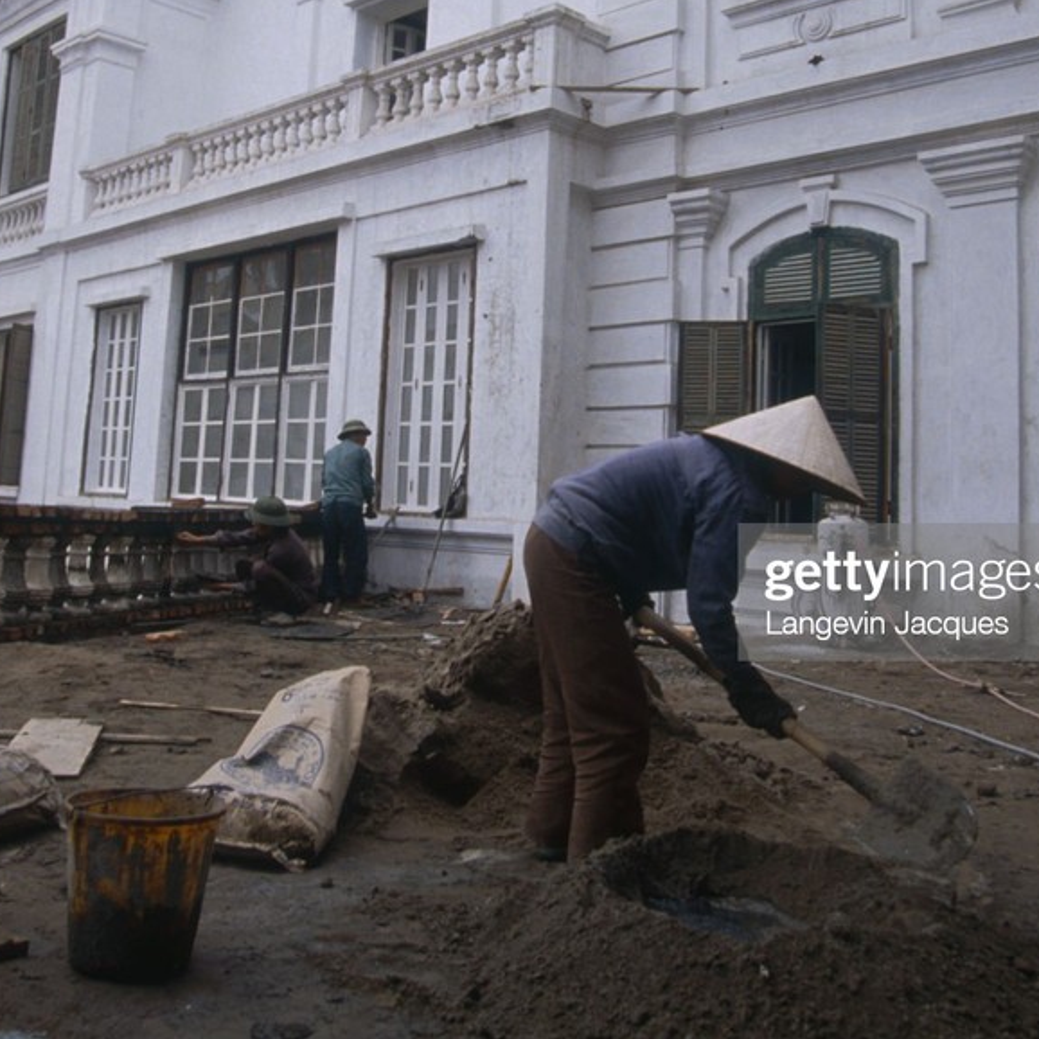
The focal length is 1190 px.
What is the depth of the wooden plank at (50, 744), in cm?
494.1
